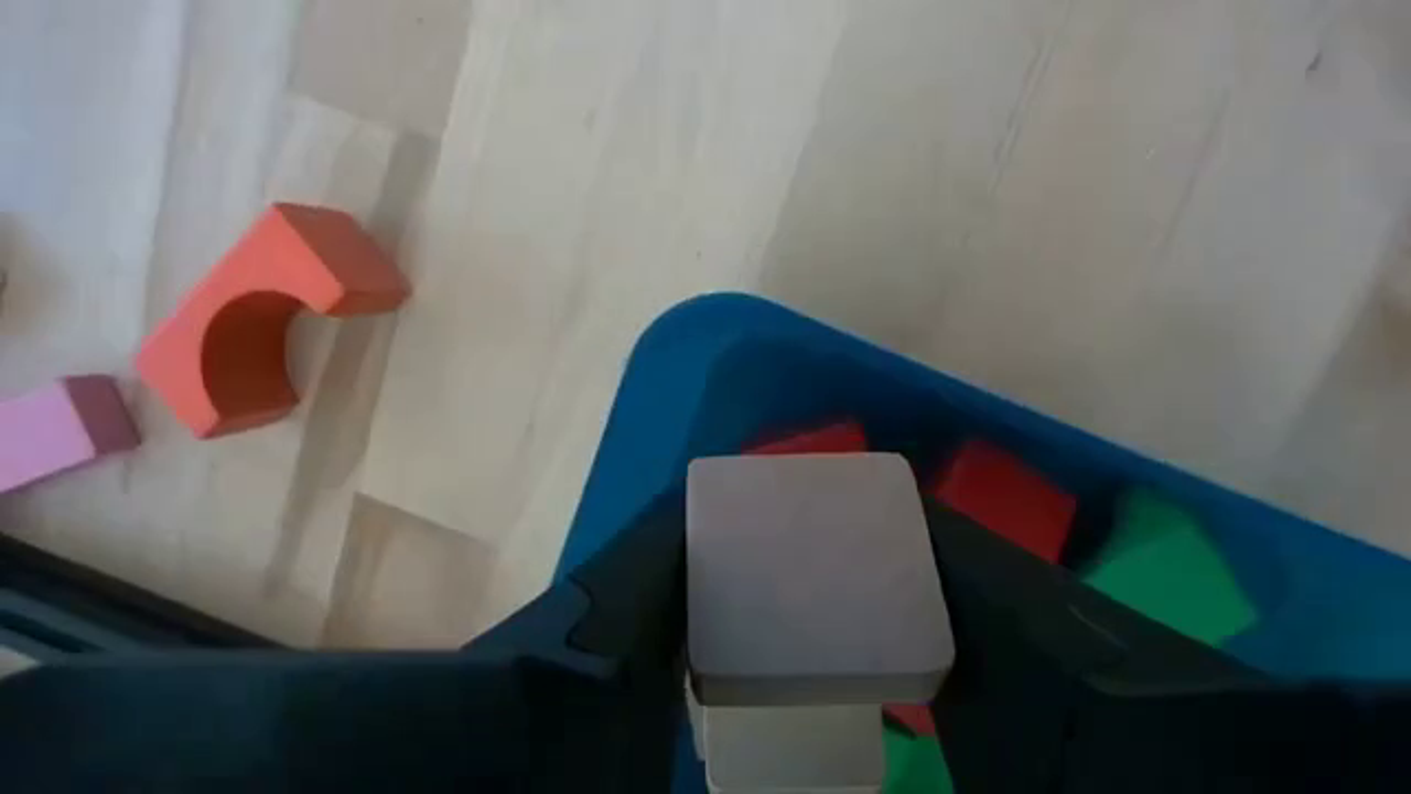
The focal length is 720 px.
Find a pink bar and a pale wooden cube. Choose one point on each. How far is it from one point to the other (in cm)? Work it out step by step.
Pink bar: pixel (62, 424), depth ≈ 20.5 cm
Pale wooden cube: pixel (814, 561), depth ≈ 8.4 cm
Gap in the image plane ≈ 20.1 cm
Depth gap = 20.5 - 8.4 = 12.1 cm
Total distance = √(gap in the image plane² + depth gap²) = √(20.1² + 12.1²) = 23.5 cm
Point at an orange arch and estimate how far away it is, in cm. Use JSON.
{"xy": [252, 320], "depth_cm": 19.3}
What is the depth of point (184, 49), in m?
0.198
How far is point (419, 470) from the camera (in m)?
0.212
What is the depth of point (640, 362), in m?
0.129
